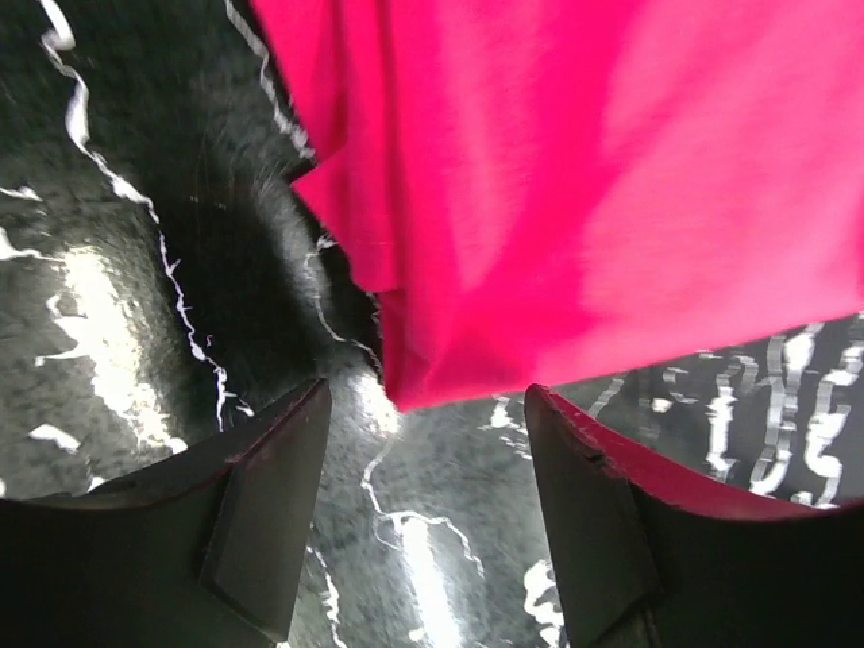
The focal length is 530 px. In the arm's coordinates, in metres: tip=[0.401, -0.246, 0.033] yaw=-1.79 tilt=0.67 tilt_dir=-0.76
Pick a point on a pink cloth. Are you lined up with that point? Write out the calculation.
Pink cloth: pixel (571, 189)
Spot straight below the gripper: (424, 394)
Error right in the image ≈ 0.036 m
Error up in the image ≈ 0.057 m
Image right, in the arm's axes = (cos(yaw), sin(yaw)) = (cos(-1.79), sin(-1.79)) = (-0.217, -0.976)
Image up, in the arm's axes = (-sin(yaw), cos(yaw)) = (0.976, -0.217)
Move = error right × image right + error up × image up = 0.036 × (-0.217, -0.976) + 0.057 × (0.976, -0.217) = (0.048, -0.048) m
Goal = tip + move = (0.401, -0.246) + (0.048, -0.048) = (0.449, -0.294) m
Distance to move = √(0.048² + (-0.048)²) = 0.068 m
Lined up (within 0.02 m)? 0.068 ≥ 0.02, so no
